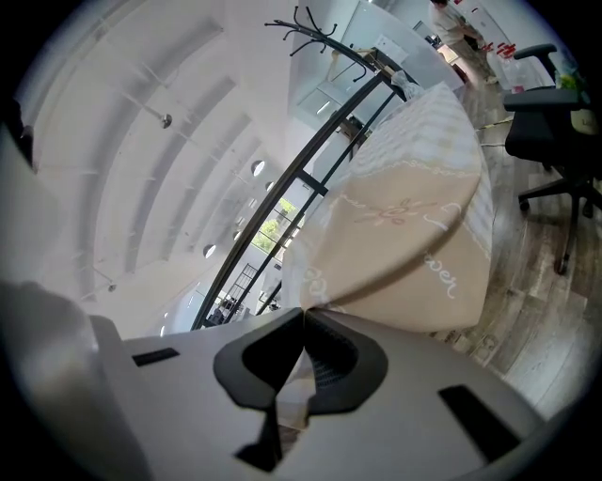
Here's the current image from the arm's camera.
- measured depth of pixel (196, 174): 314 cm
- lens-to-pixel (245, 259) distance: 689 cm
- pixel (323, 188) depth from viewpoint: 87 cm
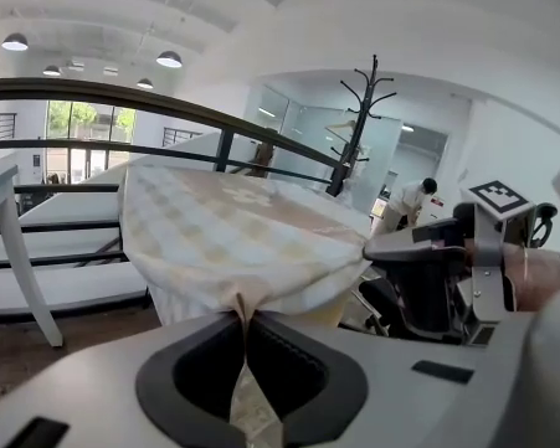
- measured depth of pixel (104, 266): 74 cm
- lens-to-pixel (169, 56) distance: 240 cm
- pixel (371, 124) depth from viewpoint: 361 cm
